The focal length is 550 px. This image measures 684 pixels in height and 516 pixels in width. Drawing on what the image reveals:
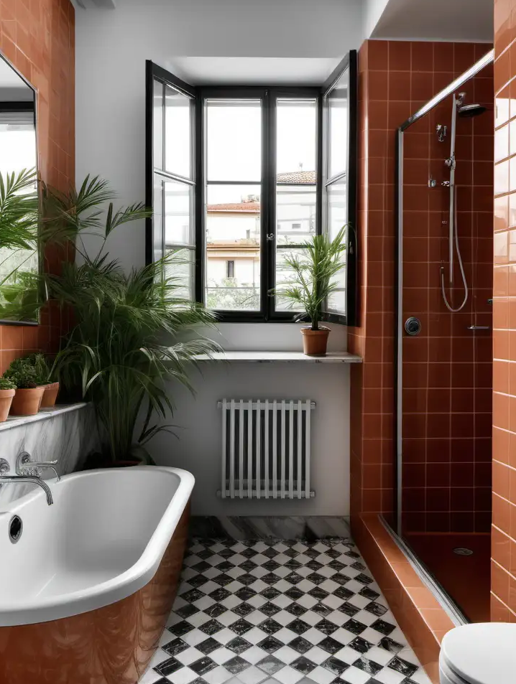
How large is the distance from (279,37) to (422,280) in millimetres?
1495

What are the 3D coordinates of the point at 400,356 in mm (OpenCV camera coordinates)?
(705, 70, 2751)

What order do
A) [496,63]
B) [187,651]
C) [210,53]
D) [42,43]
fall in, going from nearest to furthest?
[496,63]
[187,651]
[42,43]
[210,53]

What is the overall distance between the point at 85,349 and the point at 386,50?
2.07 m

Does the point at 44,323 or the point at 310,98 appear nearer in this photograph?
the point at 44,323

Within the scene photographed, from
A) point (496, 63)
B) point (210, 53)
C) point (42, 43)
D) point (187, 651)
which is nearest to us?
point (496, 63)

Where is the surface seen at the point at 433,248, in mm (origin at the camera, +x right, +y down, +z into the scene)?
(871, -465, 2751)

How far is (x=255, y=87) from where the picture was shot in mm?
3216

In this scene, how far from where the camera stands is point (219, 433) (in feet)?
10.1

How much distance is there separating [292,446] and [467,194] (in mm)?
1564

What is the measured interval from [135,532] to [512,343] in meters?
1.67

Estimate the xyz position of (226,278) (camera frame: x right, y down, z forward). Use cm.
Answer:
(-18, -37, 323)

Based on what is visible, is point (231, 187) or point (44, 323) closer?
point (44, 323)

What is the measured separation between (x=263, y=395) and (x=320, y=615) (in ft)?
3.89

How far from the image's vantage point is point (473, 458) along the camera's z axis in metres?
2.78

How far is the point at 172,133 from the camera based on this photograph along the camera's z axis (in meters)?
2.99

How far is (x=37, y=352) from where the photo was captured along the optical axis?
7.85 feet

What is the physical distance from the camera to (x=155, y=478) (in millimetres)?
2406

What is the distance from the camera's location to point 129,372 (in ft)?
8.36

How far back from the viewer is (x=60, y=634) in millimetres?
1306

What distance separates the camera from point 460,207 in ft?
9.00

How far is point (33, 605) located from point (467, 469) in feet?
7.15

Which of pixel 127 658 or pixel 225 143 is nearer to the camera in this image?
pixel 127 658
